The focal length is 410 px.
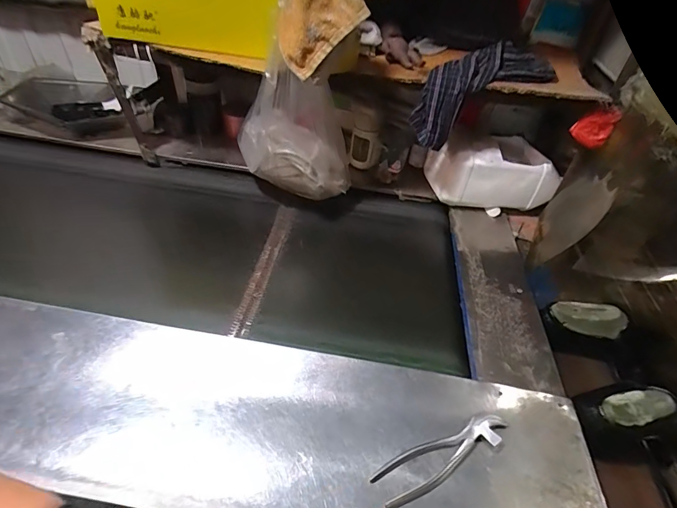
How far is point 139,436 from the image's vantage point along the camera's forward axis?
1.581 ft

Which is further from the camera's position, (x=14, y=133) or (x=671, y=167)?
(x=14, y=133)

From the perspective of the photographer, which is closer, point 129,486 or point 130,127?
point 129,486

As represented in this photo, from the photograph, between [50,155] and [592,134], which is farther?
[50,155]

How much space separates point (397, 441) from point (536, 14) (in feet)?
3.010

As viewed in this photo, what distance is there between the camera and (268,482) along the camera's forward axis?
18.10 inches

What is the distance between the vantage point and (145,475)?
452 millimetres

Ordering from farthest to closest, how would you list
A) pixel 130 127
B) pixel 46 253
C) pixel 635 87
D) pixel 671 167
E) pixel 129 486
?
pixel 130 127 → pixel 46 253 → pixel 635 87 → pixel 671 167 → pixel 129 486

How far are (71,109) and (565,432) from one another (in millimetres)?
1237

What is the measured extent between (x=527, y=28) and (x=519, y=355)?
0.722m

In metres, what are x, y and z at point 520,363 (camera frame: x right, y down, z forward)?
(0.277, 0.167, 0.620)

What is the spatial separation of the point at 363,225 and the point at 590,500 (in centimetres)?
59.4

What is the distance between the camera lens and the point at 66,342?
1.829ft

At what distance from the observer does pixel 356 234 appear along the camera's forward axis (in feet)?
2.862

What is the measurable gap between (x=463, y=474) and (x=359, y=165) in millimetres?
767

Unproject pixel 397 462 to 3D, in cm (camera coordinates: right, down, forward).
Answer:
(7.1, 24.9, 48.8)

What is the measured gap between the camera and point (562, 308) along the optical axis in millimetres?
703

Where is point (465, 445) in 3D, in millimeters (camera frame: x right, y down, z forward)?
(160, 240, 511)

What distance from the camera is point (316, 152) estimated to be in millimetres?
820

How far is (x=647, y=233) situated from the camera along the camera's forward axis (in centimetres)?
63.9

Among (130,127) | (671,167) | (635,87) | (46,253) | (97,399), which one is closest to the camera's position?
(97,399)

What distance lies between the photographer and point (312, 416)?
0.522 metres

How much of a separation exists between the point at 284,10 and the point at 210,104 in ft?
1.272
